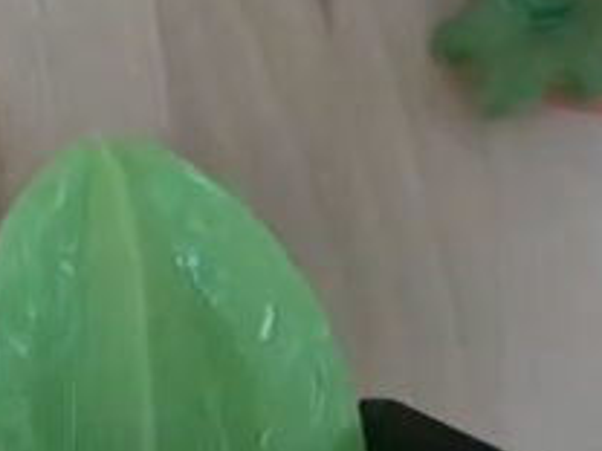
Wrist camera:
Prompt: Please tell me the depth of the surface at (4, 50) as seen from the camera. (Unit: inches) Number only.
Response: 5

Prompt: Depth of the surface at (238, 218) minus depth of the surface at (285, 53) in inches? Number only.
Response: -1

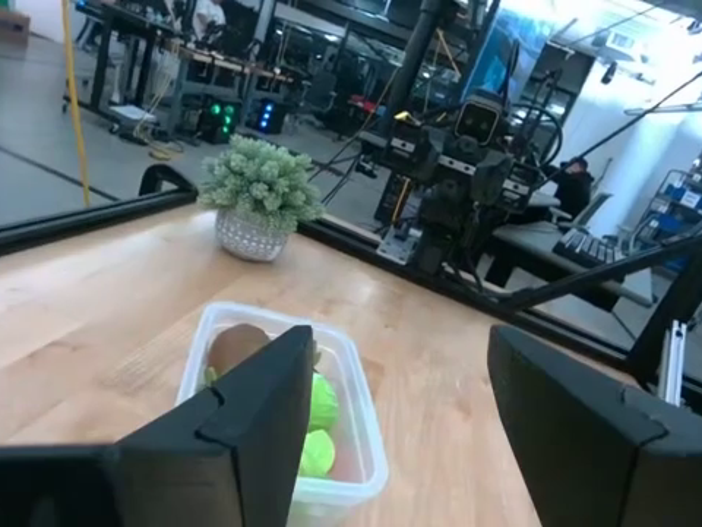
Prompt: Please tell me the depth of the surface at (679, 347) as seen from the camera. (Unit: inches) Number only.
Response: 25

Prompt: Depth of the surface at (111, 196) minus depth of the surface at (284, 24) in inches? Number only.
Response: -55

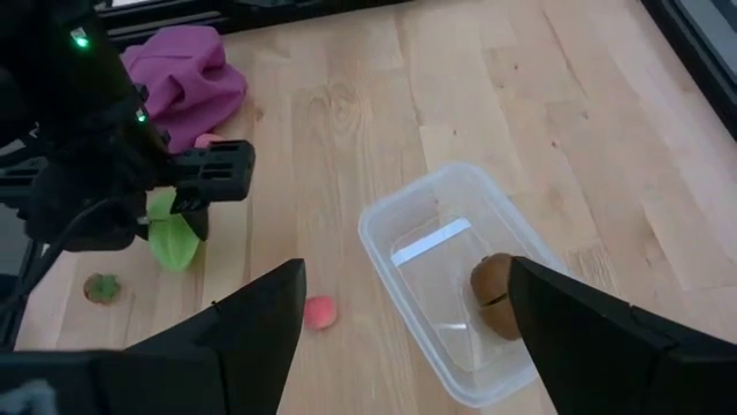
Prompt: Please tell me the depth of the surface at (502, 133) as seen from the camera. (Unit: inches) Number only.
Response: 16

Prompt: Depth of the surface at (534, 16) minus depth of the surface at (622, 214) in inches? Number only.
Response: 5

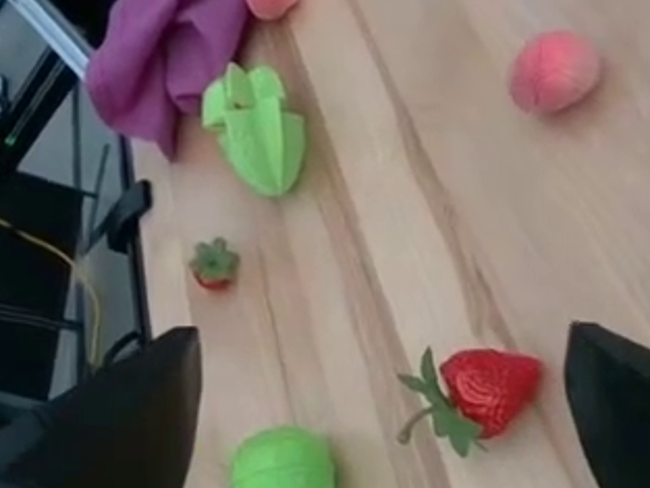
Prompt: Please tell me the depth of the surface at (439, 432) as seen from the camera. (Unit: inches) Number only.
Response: 10

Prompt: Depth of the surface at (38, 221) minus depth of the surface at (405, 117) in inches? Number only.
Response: 85

